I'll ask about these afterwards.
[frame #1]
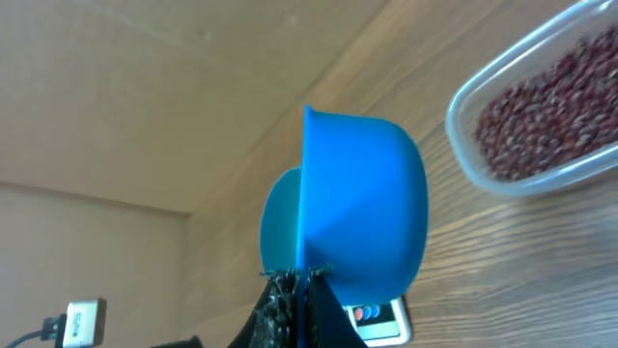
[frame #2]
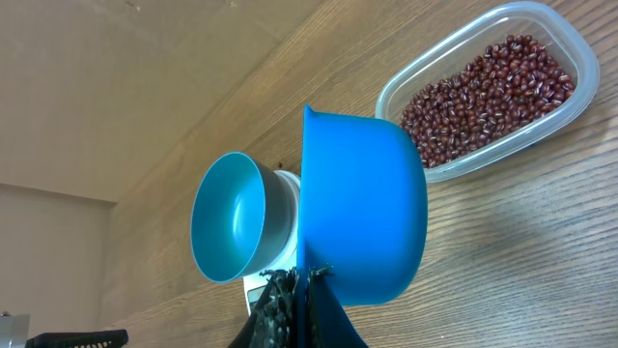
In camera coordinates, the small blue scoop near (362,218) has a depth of 10.0 centimeters.
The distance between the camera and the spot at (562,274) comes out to 24.6 centimeters.
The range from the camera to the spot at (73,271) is 86.4 centimeters.
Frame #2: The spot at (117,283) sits 86.2 centimeters from the camera.
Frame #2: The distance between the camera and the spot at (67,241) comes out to 87.9 centimeters.
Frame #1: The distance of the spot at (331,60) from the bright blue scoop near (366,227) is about 54.7 centimeters.
